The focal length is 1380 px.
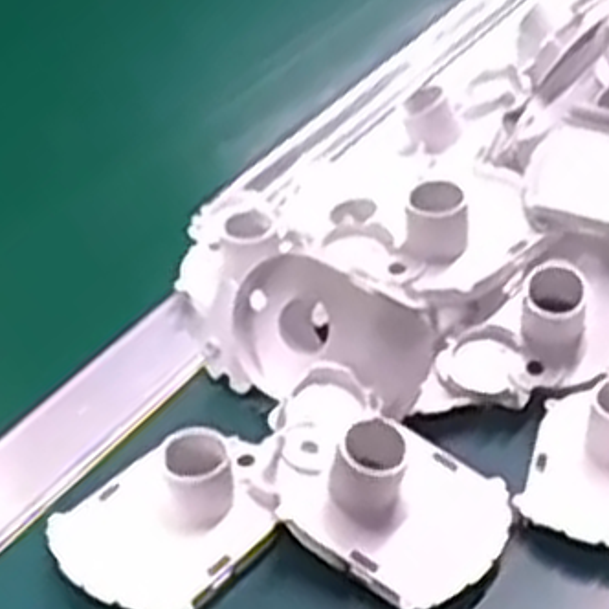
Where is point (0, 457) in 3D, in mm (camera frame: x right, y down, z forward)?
(-124, 63, 585)

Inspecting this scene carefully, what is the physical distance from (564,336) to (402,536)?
0.121 metres

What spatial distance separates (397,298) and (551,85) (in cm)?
20.3

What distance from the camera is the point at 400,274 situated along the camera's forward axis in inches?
22.57

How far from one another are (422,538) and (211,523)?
0.078 meters

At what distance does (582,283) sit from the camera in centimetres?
58.6

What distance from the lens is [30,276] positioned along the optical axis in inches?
41.33

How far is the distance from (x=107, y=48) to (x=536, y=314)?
20.91 inches

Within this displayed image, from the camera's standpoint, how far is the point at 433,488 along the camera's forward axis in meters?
0.518

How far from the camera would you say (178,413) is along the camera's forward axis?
1.909ft

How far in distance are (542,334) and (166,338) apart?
16.8cm

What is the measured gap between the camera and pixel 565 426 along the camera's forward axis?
0.541 m

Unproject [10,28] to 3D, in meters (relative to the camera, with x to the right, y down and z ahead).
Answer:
(-0.200, -0.190, 0.983)

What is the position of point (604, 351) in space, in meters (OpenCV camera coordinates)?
(0.126, 0.020, 0.571)

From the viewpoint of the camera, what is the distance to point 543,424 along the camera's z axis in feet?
1.795

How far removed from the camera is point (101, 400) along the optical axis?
601mm

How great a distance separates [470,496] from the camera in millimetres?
521
